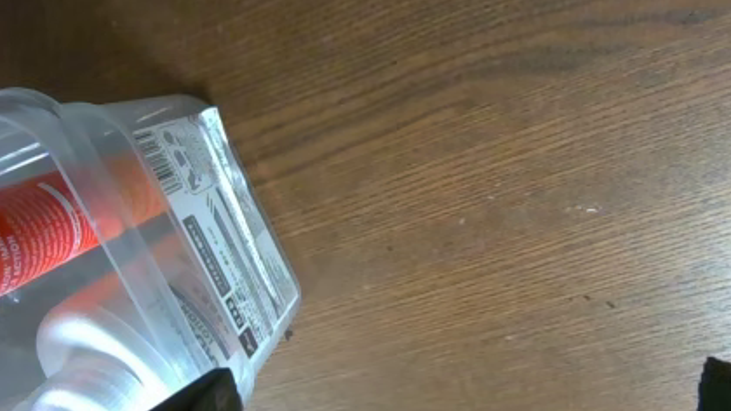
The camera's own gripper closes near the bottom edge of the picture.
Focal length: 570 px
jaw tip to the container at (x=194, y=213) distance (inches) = 6
